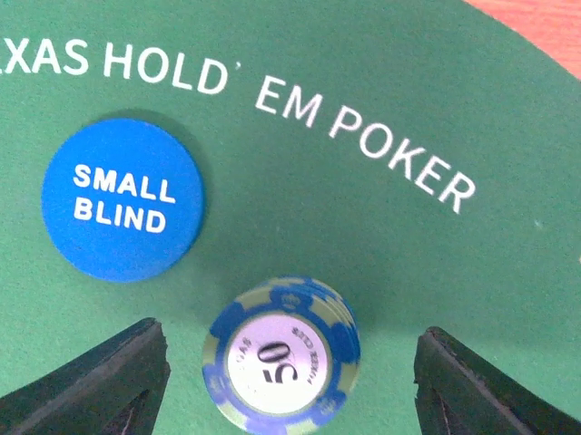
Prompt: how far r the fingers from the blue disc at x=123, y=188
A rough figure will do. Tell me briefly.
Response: 66 mm in a straight line.

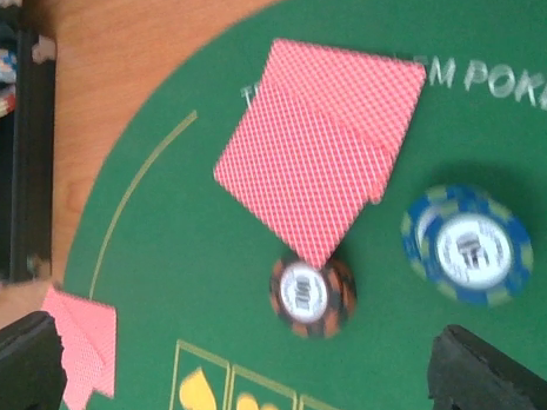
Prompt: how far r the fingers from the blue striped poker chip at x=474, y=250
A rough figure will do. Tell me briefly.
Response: 119 mm in a straight line.

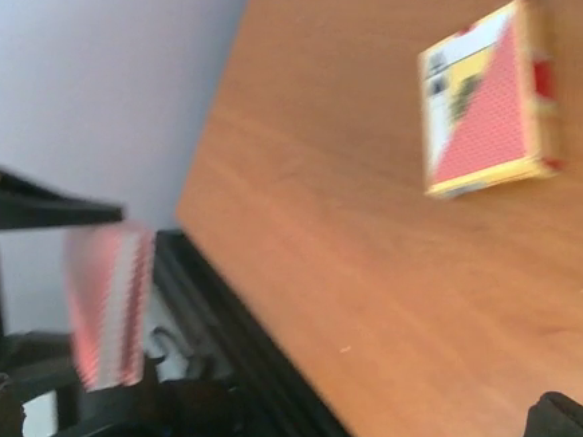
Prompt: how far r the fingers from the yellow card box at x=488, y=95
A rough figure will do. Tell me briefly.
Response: 234 mm in a straight line.

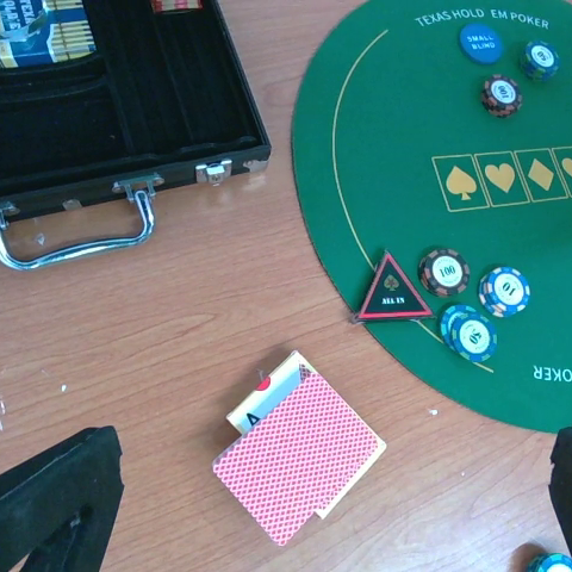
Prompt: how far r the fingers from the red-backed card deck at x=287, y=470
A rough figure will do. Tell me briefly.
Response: 216 mm in a straight line.

